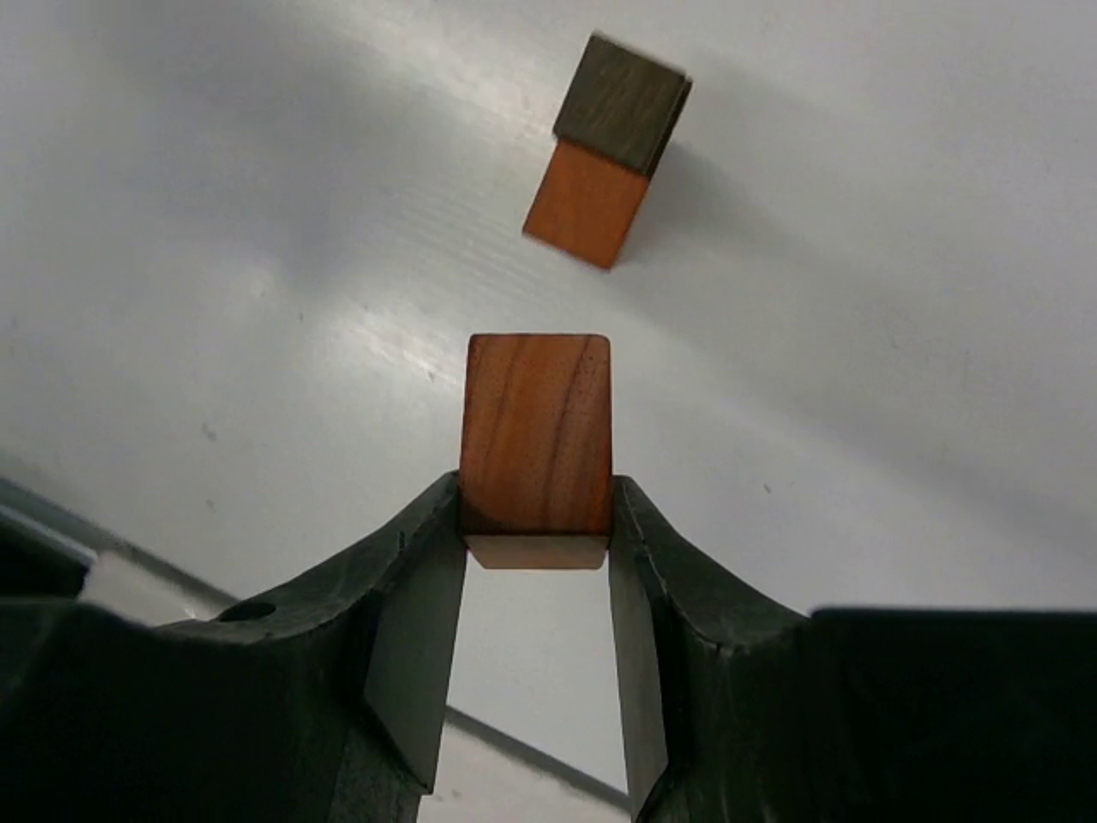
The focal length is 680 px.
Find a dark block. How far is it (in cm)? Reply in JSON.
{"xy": [626, 98], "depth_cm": 19.4}
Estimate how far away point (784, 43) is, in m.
0.29
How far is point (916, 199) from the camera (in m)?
0.30
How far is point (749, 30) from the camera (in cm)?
29.3
